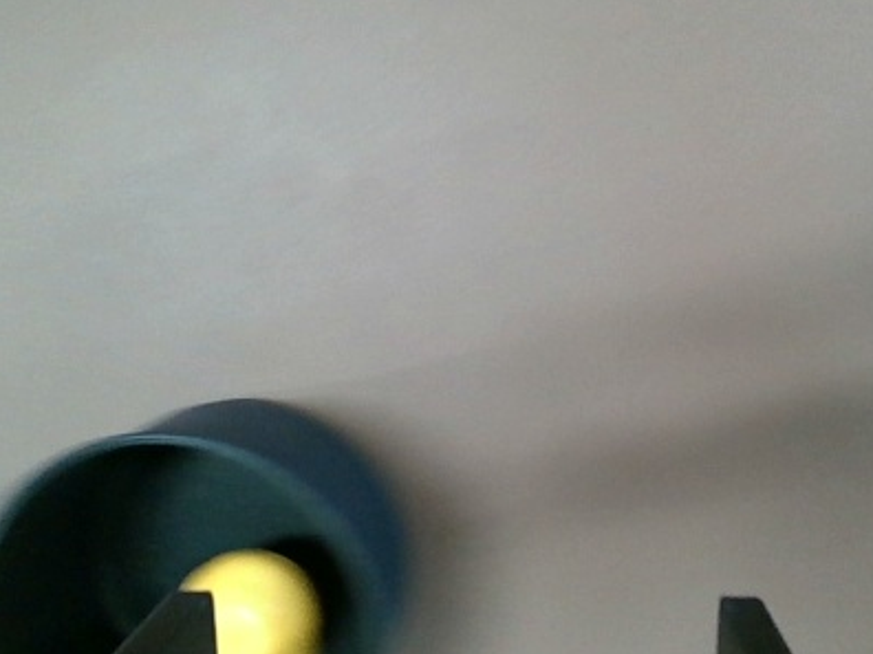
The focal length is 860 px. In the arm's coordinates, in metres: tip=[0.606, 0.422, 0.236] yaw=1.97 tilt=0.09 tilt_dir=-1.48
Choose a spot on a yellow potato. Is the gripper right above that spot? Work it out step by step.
Yellow potato: pixel (265, 597)
Where the gripper would land: (546, 386)
Offset right in the image ≈ -0.118 m
Offset up in the image ≈ -0.082 m
Image right, in the arm's axes = (cos(yaw), sin(yaw)) = (cos(1.97), sin(1.97)) = (-0.389, 0.921)
Image up, in the arm's axes = (-sin(yaw), cos(yaw)) = (-0.921, -0.389)
Move = offset right × image right + offset up × image up = -0.118 × (-0.389, 0.921) + (-0.082) × (-0.921, -0.389) = (0.121, -0.077) m
New position = tip + move = (0.606, 0.422) + (0.121, -0.077) = (0.727, 0.345) m
Distance to move = √(0.121² + (-0.077)²) = 0.143 m
Lined up (within 0.02 m)? 0.143 ≥ 0.02, so no
